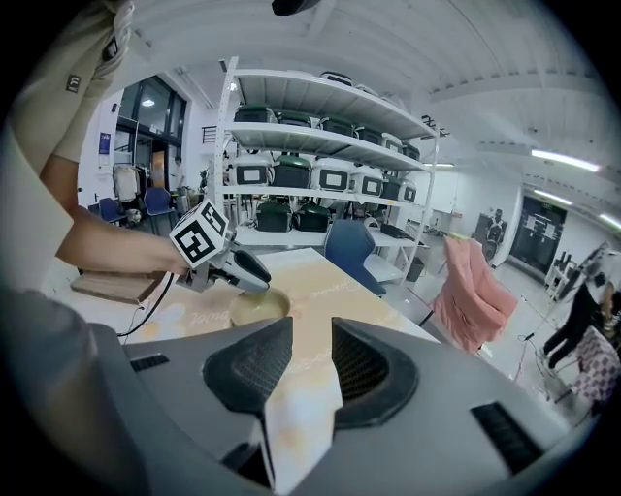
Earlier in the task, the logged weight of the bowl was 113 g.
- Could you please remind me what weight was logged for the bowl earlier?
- The logged weight of the bowl was 113 g.
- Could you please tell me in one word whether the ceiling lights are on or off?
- On
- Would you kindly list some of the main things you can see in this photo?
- I can see a table, a bowl, a person's arm, gripper jaws, chairs, and shelves holding bins.
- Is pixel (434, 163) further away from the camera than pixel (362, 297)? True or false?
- true
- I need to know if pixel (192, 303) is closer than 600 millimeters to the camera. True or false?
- true
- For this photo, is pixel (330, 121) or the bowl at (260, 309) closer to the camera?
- Between pixel (330, 121) and the bowl at (260, 309), the one more in the foreground is the bowl at (260, 309).
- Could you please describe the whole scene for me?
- This is a wide-angle view of a bright indoor workspace, with dark gripper jaws in the foreground. A person on the left reaches over a light-coloured table with a device bearing black-and-white markers. Behind the table, white shelves hold many bins, and chairs stand around the room.
